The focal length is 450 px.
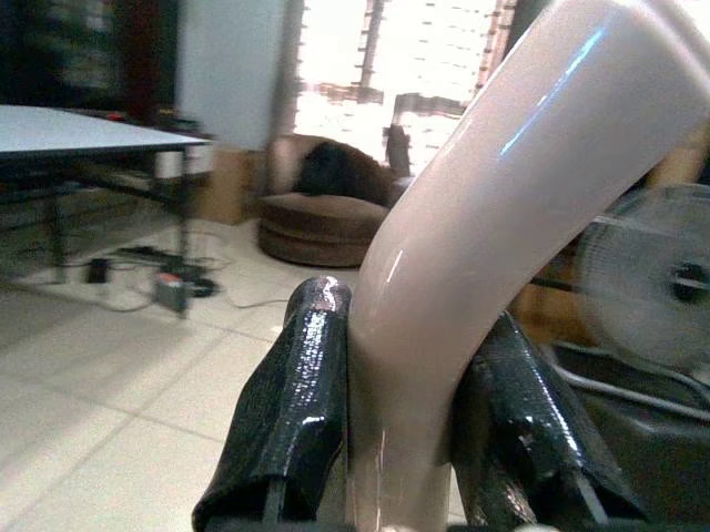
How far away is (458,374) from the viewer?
67mm

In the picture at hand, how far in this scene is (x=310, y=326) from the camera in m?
0.071

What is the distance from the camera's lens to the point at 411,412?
7.0 centimetres

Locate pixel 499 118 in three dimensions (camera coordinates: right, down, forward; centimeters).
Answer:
(2.0, -1.9, 6.0)

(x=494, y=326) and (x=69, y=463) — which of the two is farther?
(x=69, y=463)

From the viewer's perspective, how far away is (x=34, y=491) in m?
0.904

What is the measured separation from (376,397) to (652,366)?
1.162 metres

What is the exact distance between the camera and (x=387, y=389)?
0.069m

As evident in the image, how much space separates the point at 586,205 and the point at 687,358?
1.180 m

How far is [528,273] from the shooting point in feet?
0.205

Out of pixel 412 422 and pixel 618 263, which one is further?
pixel 618 263

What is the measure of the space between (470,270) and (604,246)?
1.061 metres

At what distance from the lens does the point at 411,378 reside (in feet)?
0.218

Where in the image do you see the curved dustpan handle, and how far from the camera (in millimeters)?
[466,266], 60 millimeters

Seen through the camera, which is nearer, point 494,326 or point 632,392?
point 494,326

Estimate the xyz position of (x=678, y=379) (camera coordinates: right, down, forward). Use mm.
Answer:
(811, 293, 1108)

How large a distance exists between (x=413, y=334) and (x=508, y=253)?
1.7 cm

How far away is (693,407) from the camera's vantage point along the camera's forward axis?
1.005 metres
